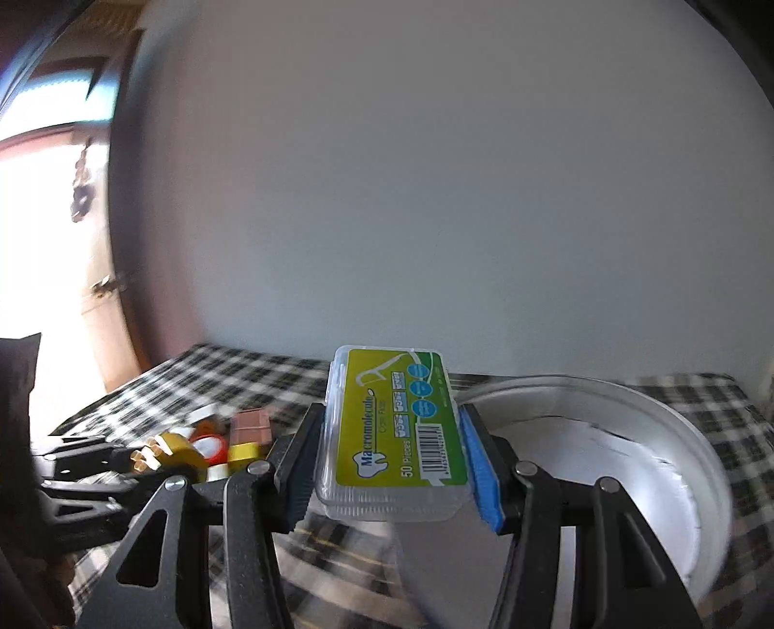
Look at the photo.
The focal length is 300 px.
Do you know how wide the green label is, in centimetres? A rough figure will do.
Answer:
4 centimeters.
